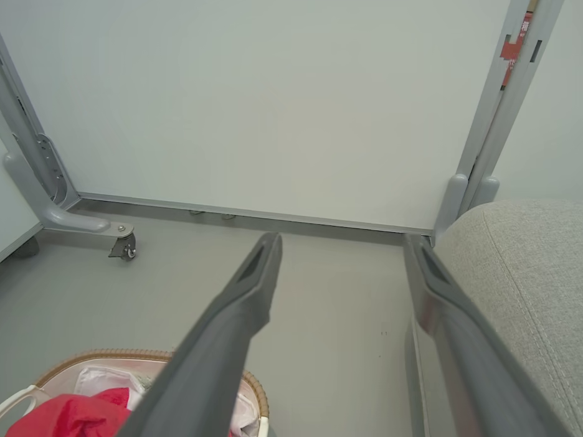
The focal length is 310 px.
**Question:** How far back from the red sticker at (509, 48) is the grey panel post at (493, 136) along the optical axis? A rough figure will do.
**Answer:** about 9cm

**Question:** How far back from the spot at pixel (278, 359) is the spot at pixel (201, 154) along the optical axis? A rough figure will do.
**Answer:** about 16cm

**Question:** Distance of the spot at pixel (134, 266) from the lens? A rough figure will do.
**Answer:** about 75cm

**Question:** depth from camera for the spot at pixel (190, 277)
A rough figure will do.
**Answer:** about 72cm

